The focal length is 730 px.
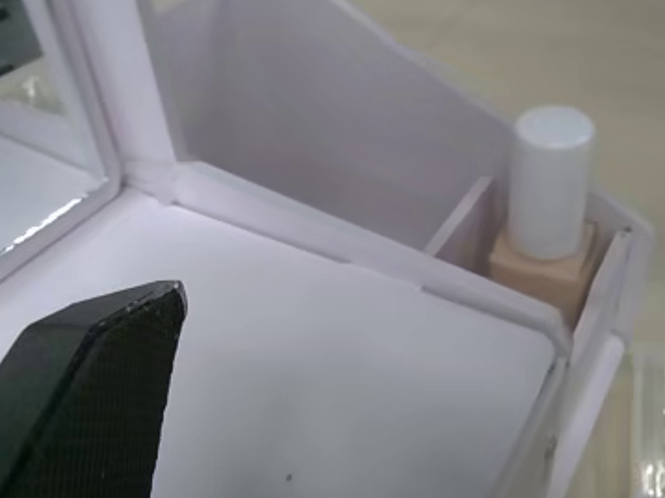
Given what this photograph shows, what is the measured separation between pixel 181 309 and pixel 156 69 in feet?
0.323

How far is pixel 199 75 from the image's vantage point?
296mm

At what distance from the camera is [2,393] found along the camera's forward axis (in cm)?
6.8

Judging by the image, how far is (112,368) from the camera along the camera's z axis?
0.256 ft

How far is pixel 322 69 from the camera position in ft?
0.966

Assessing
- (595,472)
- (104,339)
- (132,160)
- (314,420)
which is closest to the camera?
(104,339)

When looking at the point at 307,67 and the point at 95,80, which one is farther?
the point at 307,67

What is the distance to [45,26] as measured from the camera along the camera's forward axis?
0.181m

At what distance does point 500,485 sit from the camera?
139 mm

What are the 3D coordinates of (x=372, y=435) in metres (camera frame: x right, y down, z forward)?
(0.008, 0.038, 0.148)

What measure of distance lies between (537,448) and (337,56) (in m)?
0.181

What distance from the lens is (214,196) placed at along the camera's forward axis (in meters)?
0.201

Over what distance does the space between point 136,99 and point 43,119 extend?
0.039 meters

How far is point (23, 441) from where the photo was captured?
0.205ft

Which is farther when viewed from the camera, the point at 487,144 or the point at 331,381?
the point at 487,144

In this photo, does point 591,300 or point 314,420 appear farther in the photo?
point 591,300

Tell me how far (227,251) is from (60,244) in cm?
4.5

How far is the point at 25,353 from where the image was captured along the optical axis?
7.4cm

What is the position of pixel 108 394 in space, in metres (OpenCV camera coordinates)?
(-0.023, 0.015, 0.077)

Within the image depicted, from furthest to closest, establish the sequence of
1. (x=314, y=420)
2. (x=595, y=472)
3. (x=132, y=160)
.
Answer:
(x=595, y=472) → (x=132, y=160) → (x=314, y=420)

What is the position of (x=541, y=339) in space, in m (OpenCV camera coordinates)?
(0.047, 0.020, 0.163)

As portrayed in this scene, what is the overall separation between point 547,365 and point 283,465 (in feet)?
0.199
